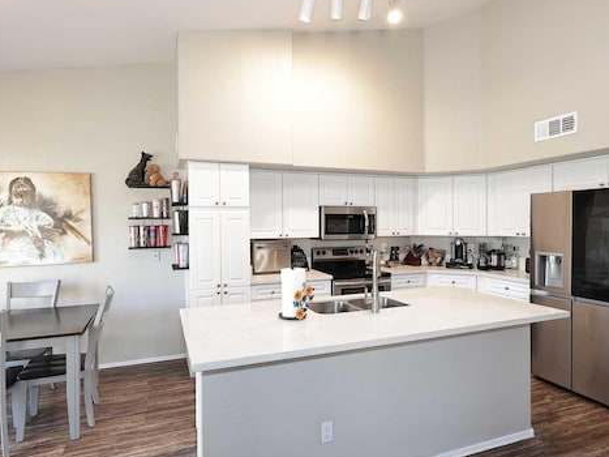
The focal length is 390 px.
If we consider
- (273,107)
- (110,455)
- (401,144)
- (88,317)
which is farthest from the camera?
(401,144)

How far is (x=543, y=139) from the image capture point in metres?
3.80

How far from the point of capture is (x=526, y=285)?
159 inches

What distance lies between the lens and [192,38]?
3.66m

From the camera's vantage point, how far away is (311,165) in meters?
4.29

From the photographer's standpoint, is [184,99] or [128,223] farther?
[128,223]

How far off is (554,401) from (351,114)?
333 centimetres

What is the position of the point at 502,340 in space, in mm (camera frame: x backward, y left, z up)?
(-2694, -1333, -750)

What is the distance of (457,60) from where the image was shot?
4611 mm

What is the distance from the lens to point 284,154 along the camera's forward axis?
4.03 m

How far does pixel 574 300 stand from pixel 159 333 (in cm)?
409

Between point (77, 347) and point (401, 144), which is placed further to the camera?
point (401, 144)

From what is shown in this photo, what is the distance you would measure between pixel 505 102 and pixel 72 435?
194 inches

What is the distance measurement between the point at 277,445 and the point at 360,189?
342cm

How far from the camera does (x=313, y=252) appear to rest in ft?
16.5

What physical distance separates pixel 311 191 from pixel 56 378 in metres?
3.09

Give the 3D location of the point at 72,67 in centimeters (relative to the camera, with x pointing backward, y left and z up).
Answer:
(-407, 248, 172)

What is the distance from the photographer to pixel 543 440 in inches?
108

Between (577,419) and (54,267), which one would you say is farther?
(54,267)

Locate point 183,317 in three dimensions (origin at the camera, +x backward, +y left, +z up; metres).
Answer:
(-2.45, 0.77, -0.56)

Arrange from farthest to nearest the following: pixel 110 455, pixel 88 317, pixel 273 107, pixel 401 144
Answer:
1. pixel 401 144
2. pixel 273 107
3. pixel 88 317
4. pixel 110 455

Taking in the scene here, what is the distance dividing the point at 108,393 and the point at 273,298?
175cm

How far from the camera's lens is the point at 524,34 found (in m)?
3.94
